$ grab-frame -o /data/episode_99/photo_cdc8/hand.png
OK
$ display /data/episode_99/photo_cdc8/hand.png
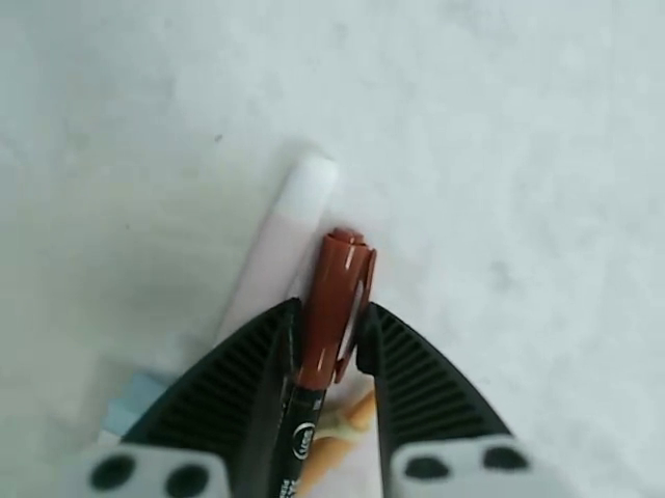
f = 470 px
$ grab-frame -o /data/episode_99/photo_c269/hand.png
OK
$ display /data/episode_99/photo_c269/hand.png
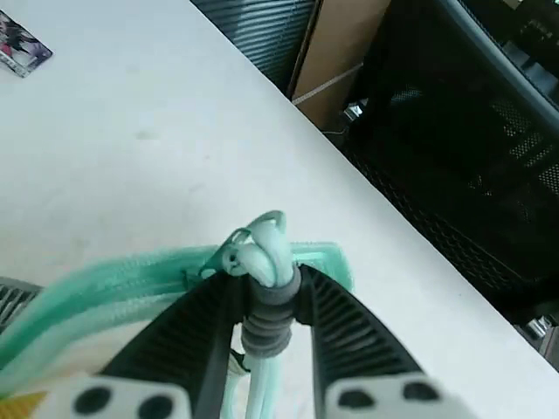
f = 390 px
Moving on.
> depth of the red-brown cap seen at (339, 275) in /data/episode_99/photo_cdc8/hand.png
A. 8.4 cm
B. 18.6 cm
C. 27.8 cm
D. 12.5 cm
D. 12.5 cm
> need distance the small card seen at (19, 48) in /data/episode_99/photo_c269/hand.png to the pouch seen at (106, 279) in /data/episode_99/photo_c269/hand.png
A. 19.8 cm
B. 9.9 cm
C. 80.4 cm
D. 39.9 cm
D. 39.9 cm
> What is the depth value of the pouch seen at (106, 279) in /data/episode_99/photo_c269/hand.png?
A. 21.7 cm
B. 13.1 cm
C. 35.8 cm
B. 13.1 cm
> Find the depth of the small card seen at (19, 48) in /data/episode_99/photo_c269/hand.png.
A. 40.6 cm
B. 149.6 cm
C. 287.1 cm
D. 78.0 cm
A. 40.6 cm
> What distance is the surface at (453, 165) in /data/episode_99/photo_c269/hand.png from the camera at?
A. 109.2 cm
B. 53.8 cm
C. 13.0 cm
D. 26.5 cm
B. 53.8 cm
